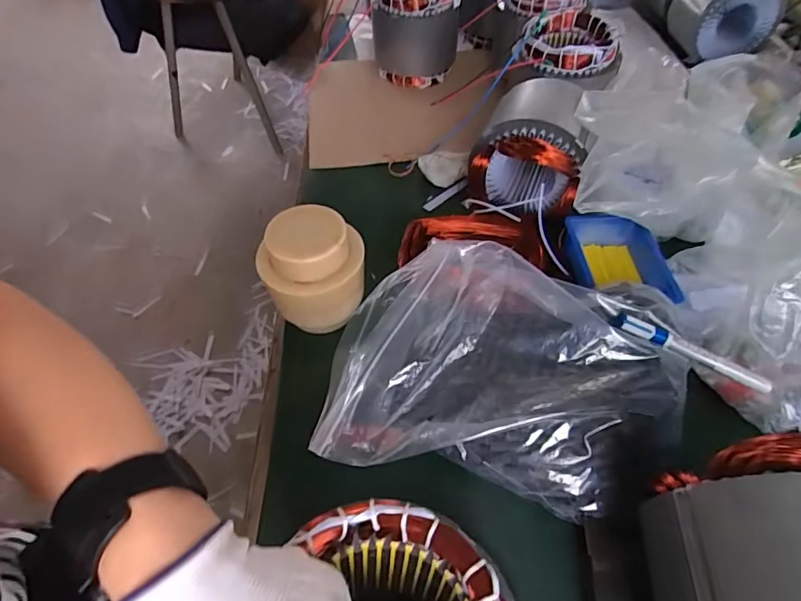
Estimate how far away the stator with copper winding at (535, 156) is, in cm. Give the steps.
Opposite edges: (530, 79), (530, 215)
Actual size parallel to the image plane ≈ 17.5 cm
Apparent size = 215 − 79 = 136 px
Focal length ≈ 490 px
Depth = focal length × actual size ÷ apparent size = 490 × 17.5 ÷ 136 = 63.1 cm
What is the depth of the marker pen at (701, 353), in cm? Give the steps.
Opposite edges: (614, 316), (772, 388)
Actual size parallel to the image plane ≈ 15.8 cm
Apparent size = √((772 − 614)² + (388 − 316)²) = 174 px
Depth = focal length × actual size ÷ apparent size = 490 × 15.8 ÷ 174 = 44.5 cm
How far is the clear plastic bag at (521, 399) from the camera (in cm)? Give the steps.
Opposite edges: (340, 339), (682, 426)
Actual size parallel to the image plane ≈ 32.3 cm
Apparent size = √((682 − 340)² + (426 − 339)²) = 353 px
Depth = focal length × actual size ÷ apparent size = 490 × 32.3 ÷ 353 = 44.8 cm
